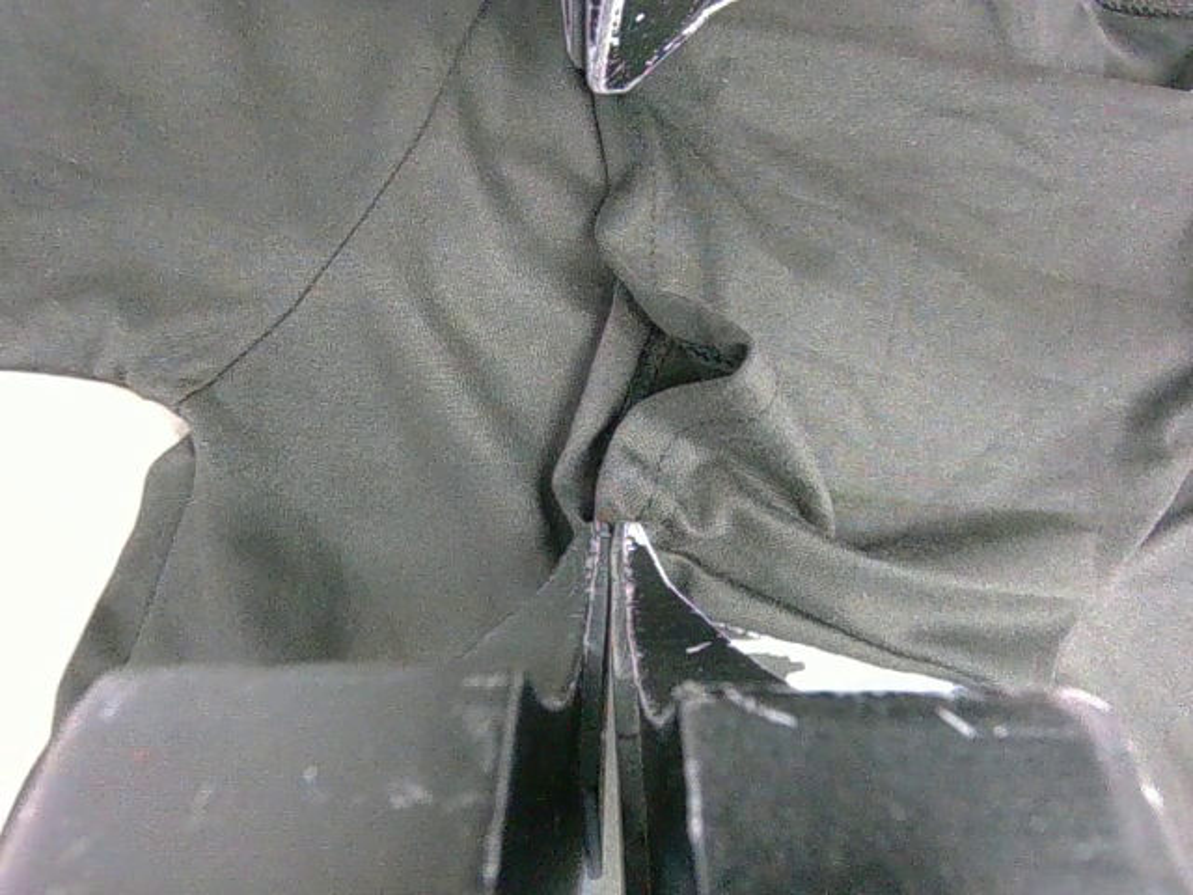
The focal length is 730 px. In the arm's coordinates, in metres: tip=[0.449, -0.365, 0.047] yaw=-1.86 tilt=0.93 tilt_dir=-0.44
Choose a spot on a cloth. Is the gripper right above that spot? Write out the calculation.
Cloth: pixel (822, 306)
Going straight down, the gripper lands at: (596, 535)
Gap right in the image ≈ 0.056 m
Gap up in the image ≈ 0.054 m
Image right, in the arm's axes = (cos(yaw), sin(yaw)) = (cos(-1.86), sin(-1.86)) = (-0.285, -0.958)
Image up, in the arm's axes = (-sin(yaw), cos(yaw)) = (0.958, -0.285)
Move = gap right × image right + gap up × image up = 0.056 × (-0.285, -0.958) + 0.054 × (0.958, -0.285) = (0.036, -0.069) m
Target = tip + move = (0.449, -0.365) + (0.036, -0.069) = (0.485, -0.434) m
Distance to move = √(0.036² + (-0.069)²) = 0.078 m
Lined up (within 0.02 m)? 0.078 ≥ 0.02, so no
